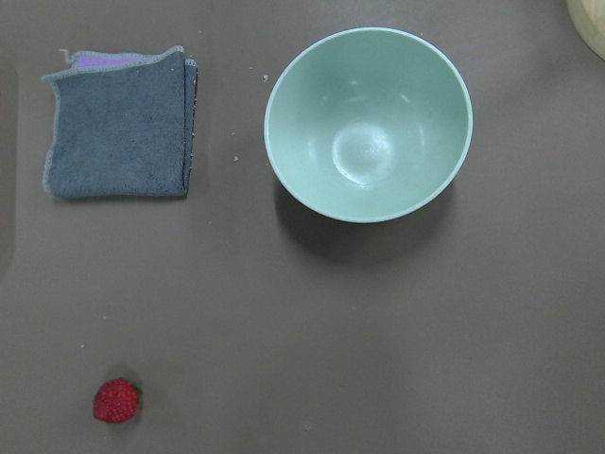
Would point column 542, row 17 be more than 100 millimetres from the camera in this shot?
Yes

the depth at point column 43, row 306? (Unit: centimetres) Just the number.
36.2

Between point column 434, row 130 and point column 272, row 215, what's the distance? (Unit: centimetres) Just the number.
13.6

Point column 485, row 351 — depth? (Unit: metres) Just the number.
0.304

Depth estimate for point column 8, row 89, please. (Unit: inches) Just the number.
15.9

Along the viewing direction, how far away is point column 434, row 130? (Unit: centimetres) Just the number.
30.8

